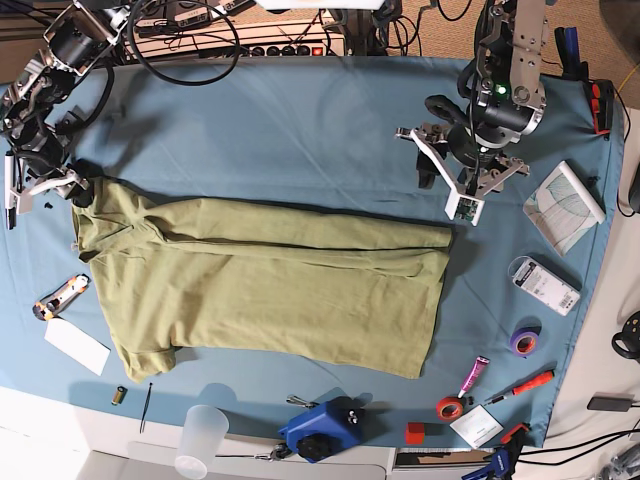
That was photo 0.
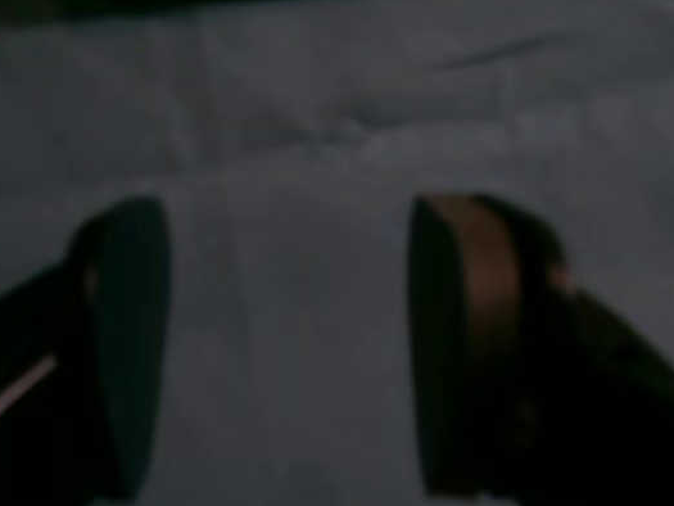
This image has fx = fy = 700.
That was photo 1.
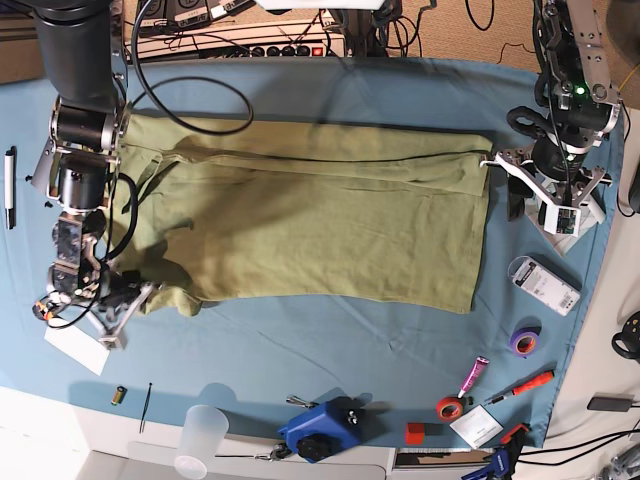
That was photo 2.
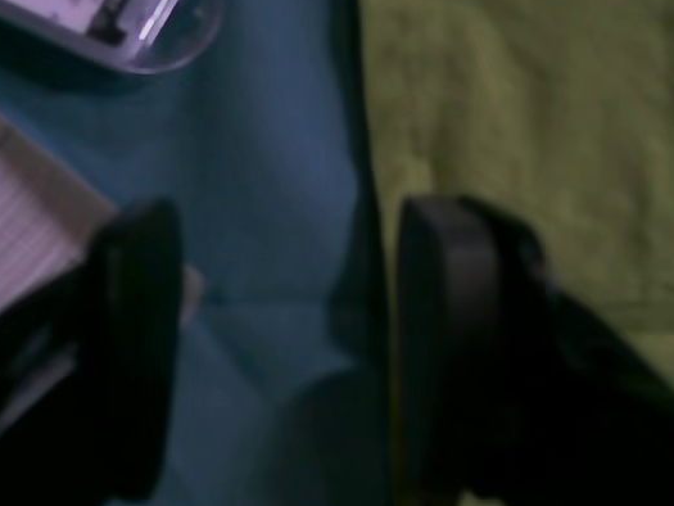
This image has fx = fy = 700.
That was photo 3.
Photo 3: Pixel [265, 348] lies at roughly nine inches from the camera.
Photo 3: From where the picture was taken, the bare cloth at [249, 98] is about ten inches away.
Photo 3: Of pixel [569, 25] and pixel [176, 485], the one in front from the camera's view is pixel [176, 485].
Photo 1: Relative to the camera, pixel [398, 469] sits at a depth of seven inches.
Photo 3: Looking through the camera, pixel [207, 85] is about ten inches away.
